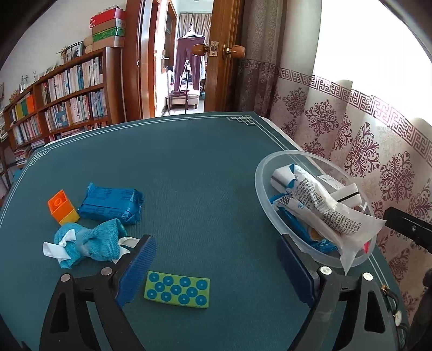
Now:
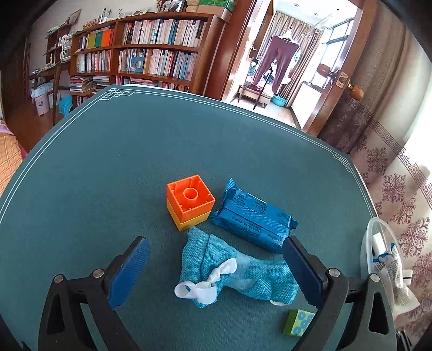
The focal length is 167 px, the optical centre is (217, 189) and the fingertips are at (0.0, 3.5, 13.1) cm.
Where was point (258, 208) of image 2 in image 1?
[105, 194]
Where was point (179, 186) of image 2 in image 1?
[53, 200]
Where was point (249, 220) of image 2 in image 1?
[96, 205]
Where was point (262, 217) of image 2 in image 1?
[106, 199]
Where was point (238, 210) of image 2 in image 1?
[90, 201]
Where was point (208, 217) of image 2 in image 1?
[77, 214]
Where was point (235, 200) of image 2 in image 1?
[89, 196]
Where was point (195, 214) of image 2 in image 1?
[62, 213]
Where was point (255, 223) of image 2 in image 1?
[101, 205]
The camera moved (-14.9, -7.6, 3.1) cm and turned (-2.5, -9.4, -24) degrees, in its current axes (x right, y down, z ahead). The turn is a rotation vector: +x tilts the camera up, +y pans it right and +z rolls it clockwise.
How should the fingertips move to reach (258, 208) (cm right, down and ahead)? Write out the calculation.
Same point in image 1: (105, 194)
Lens distortion: too large to triangulate
Estimated depth: about 17.4 cm
Right of the camera = (x - centre x) * depth / focal length = (258 - 217) * 17.4 / 167 = 4.3 cm
Down from the camera = (y - centre y) * depth / focal length = (208 - 189) * 17.4 / 167 = 2.0 cm
Offset = (right, down, depth) - fingertips = (4.3, 2.0, 17.4) - (0.0, 3.5, 13.1) = (4.3, -1.5, 4.3) cm
Is that point where the fingertips would close? no
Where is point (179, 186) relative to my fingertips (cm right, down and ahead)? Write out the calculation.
Same point in image 1: (53, 200)
Lens distortion: too large to triangulate
Estimated depth: about 14.4 cm
Right of the camera = (x - centre x) * depth / focal length = (179 - 217) * 14.4 / 167 = -3.3 cm
Down from the camera = (y - centre y) * depth / focal length = (186 - 189) * 14.4 / 167 = -0.3 cm
Offset = (right, down, depth) - fingertips = (-3.3, -0.3, 14.4) - (0.0, 3.5, 13.1) = (-3.3, -3.8, 1.3) cm
Is that point where the fingertips would close? no
